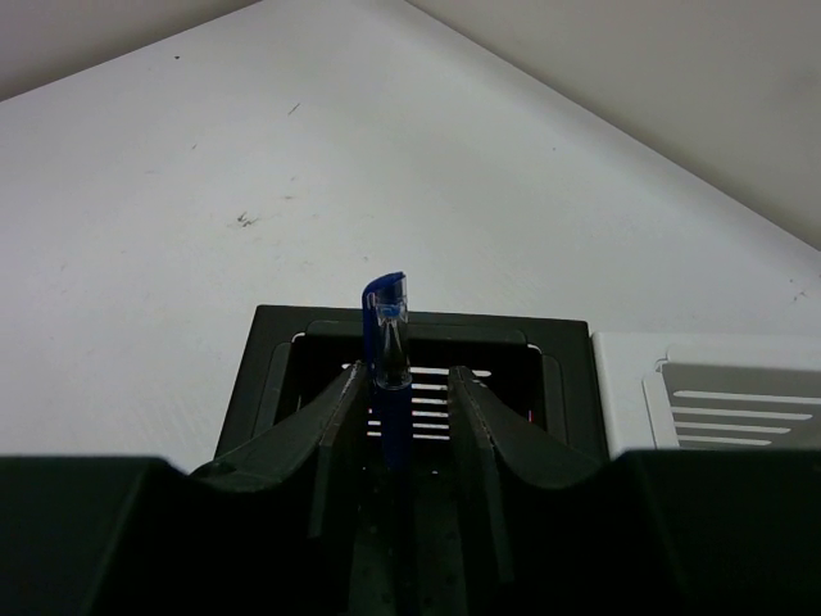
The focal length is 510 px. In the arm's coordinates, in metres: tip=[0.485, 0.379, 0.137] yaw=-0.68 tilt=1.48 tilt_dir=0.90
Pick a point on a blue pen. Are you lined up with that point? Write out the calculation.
Blue pen: at (386, 294)
Going straight down, the gripper lands at: (406, 376)
Offset right in the image ≈ -0.006 m
Offset up in the image ≈ 0.013 m
Image right, in the arm's axes = (cos(yaw), sin(yaw)) = (cos(-0.68), sin(-0.68)) = (0.778, -0.629)
Image up, in the arm's axes = (-sin(yaw), cos(yaw)) = (0.629, 0.778)
Move = offset right * image right + offset up * image up = -0.006 * (0.778, -0.629) + 0.013 * (0.629, 0.778) = (0.004, 0.014) m
Target = tip + move = (0.485, 0.379) + (0.004, 0.014) = (0.489, 0.393) m
Length of the move = sqrt(0.004^2 + 0.014^2) = 0.015 m
Lined up (within 0.02 m)? 0.015 < 0.02, so yes
